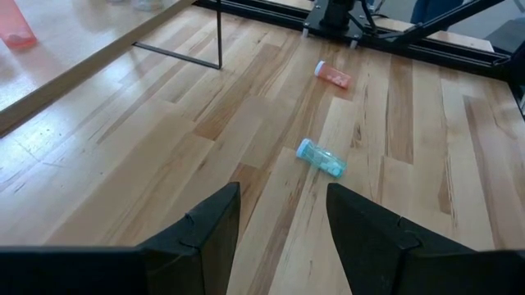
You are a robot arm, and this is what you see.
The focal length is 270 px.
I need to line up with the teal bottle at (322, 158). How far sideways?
Right: 0.063 m.
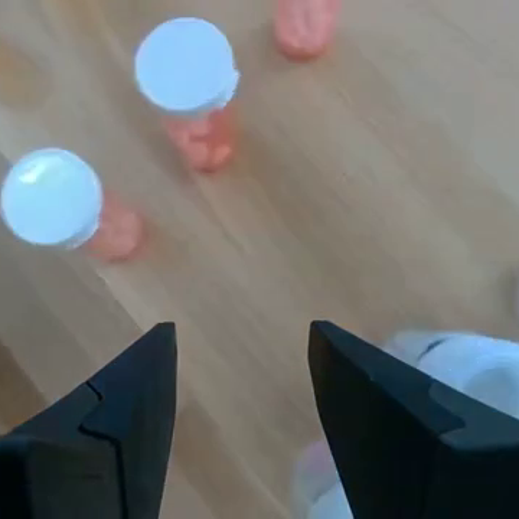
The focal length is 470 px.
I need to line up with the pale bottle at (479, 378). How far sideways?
Right: 0.053 m.
